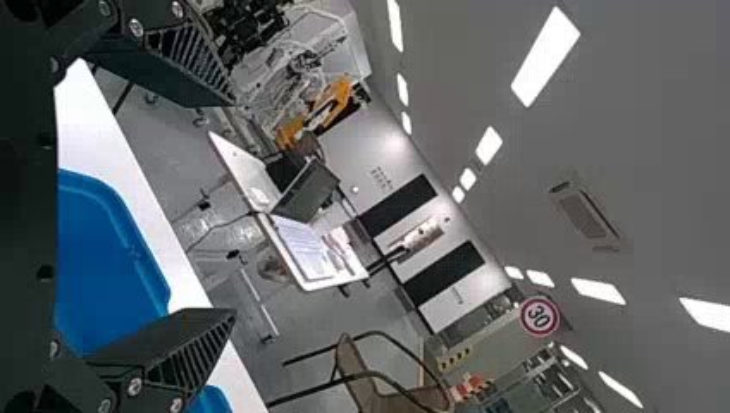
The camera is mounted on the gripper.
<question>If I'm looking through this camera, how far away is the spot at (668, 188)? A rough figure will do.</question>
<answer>The depth is 262 cm.</answer>
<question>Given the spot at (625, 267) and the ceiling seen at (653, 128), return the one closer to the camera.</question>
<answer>The closer one is the ceiling seen at (653, 128).</answer>
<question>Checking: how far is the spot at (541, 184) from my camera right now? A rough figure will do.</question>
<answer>I'd say 454 cm.</answer>
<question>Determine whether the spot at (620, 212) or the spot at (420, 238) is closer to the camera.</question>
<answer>The spot at (620, 212) is the nearer one.</answer>
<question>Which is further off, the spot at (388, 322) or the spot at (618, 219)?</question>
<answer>The spot at (388, 322) is farther.</answer>
